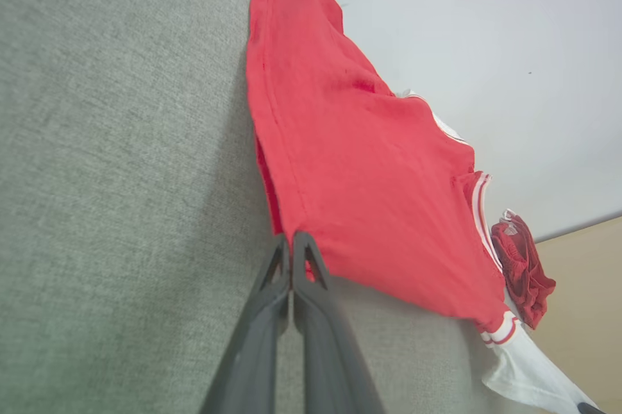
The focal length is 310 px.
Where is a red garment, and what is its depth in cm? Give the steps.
Location: (530, 286)
Endpoints: (499, 222), (545, 312)
Apparent size = sqrt((545 - 499)^2 + (312 - 222)^2) = 101 px
True size ≈ 16.4 cm
Distance from the camera = focal length * true size / apparent size = 310 * 16.4 / 101 = 50.3 cm
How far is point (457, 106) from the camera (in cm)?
69.5
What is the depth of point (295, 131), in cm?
19.1
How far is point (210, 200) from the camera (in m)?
0.141
